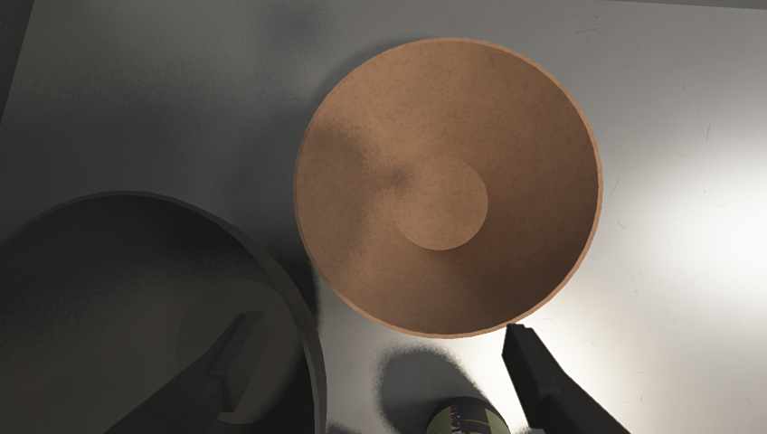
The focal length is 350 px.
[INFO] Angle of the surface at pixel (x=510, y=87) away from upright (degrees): 27
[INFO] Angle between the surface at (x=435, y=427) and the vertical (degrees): 0
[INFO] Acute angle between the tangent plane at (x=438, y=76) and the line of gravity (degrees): 28
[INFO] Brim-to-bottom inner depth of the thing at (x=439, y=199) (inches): 3.4
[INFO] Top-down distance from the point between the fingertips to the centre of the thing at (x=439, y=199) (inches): 2.8
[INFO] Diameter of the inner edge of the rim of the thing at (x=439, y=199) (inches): 7.1
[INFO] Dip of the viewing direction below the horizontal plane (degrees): 79
